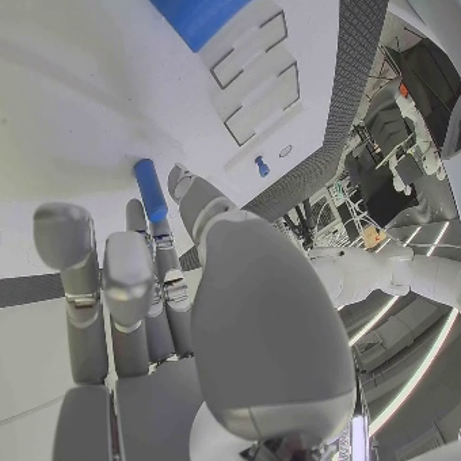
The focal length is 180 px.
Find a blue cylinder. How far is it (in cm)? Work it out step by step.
Location: (144, 170)
Edge pixels: (142, 161), (159, 221)
Size in the image = sqrt((159 - 142)**2 + (221 - 161)**2) = 62 px
Physical size ~ 4.3 cm
Distance = focal length * physical size / size in the image = 180 * 4.3 / 62 = 12.5 cm
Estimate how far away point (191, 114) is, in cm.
12.5
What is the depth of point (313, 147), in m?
0.275
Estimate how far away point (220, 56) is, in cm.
8.9
